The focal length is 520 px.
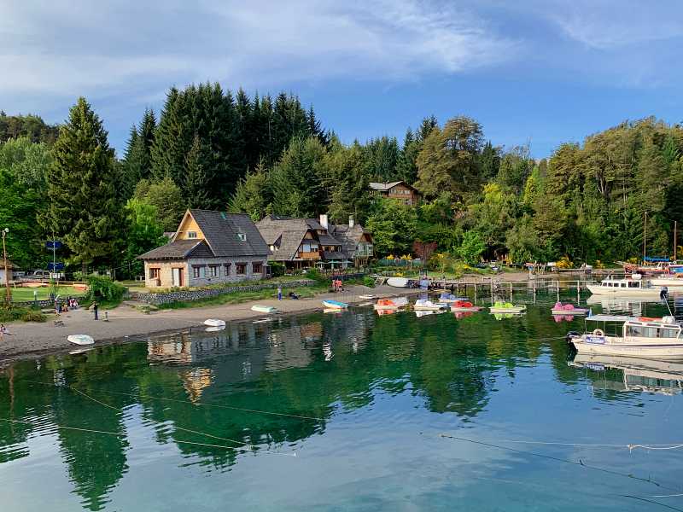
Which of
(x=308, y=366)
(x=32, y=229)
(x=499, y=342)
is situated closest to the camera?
(x=308, y=366)

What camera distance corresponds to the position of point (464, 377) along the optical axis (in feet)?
123

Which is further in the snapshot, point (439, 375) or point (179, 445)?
point (439, 375)

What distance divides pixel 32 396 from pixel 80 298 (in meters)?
31.3

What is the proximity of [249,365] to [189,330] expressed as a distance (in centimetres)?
1722

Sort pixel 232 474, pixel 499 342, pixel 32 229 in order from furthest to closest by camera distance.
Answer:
pixel 32 229 → pixel 499 342 → pixel 232 474

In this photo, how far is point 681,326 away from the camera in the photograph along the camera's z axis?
1705 inches

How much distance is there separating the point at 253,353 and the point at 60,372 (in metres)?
15.3

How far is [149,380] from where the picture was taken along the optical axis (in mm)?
38125

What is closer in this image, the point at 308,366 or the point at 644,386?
the point at 644,386

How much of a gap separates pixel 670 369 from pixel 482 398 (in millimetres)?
16297

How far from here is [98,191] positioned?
74312 millimetres

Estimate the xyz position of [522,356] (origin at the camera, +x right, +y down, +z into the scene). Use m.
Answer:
(15.25, 8.47, 43.78)

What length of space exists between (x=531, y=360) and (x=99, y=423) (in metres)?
31.9

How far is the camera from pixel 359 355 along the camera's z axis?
1784 inches

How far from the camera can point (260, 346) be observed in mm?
49031

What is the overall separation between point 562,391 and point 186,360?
29.2 meters

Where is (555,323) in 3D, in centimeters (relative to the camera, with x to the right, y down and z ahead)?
(2450, 778, 5941)

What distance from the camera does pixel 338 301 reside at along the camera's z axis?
7850 centimetres

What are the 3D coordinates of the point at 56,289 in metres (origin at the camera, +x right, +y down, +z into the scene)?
(-37.21, 4.41, 67.75)

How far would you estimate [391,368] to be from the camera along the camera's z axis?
40.8 metres

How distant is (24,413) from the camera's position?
31531mm
